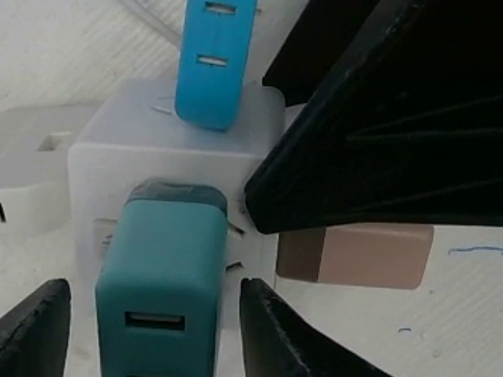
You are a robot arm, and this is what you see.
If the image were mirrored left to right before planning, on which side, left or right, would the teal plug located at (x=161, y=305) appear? right
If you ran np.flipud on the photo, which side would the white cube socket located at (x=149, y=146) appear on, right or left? left
